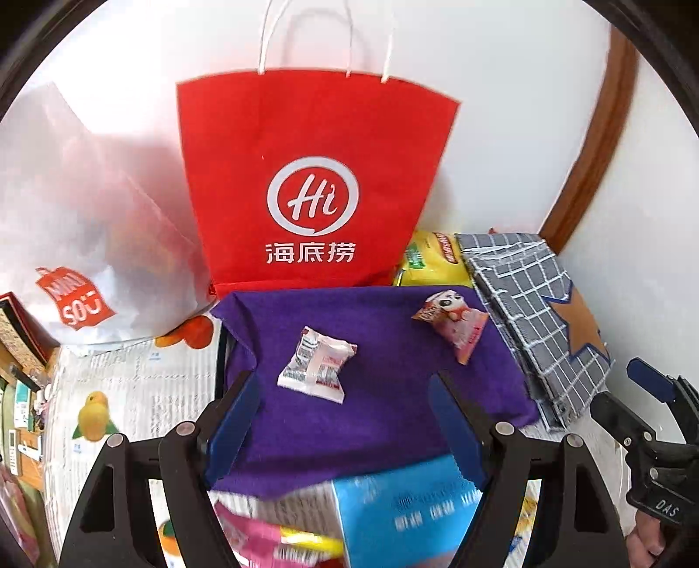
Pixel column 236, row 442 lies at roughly 8.0 centimetres from the camera.
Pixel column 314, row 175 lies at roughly 21.4 centimetres from the camera.
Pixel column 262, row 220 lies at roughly 23.9 centimetres from the camera.
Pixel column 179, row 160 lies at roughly 24.6 centimetres from the camera.
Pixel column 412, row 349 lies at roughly 31.6 centimetres from the camera.
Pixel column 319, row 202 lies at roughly 23.6 centimetres from the camera.
